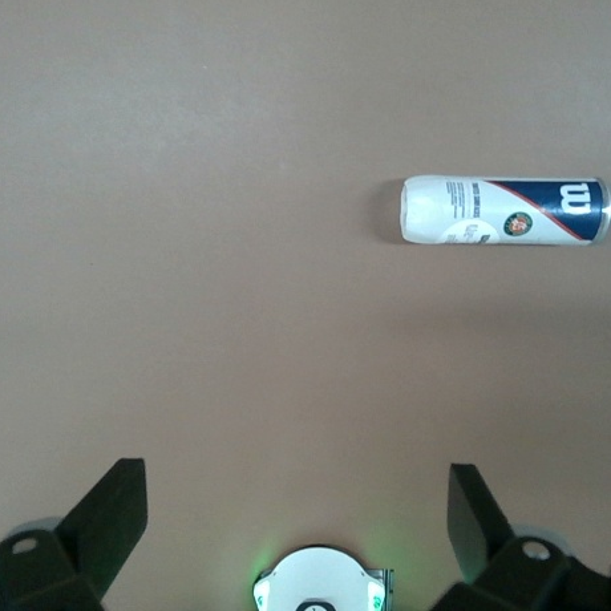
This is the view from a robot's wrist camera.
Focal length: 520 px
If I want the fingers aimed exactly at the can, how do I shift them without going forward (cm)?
right 19.4 / up 11.9
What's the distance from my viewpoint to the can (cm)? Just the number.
54.0
